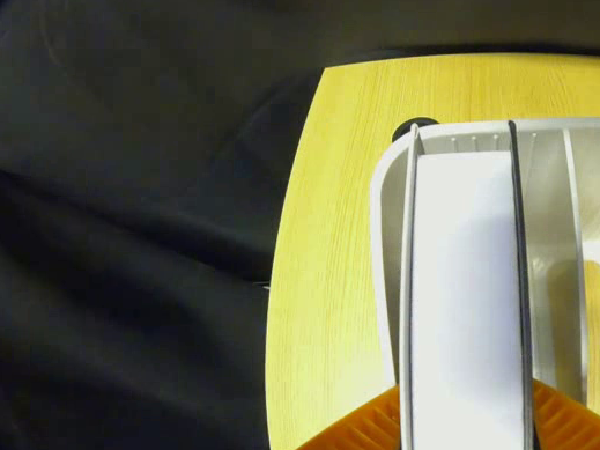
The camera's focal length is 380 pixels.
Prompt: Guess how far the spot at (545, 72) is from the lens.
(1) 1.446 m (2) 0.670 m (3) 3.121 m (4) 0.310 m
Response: 4

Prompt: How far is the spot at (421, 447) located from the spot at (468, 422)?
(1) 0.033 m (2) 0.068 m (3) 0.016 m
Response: 3

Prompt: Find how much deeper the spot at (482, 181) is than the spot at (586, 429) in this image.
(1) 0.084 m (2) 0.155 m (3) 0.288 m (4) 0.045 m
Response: 4

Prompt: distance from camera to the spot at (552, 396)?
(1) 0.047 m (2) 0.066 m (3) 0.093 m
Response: 3

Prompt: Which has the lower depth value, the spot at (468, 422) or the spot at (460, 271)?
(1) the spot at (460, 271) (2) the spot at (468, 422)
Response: 2

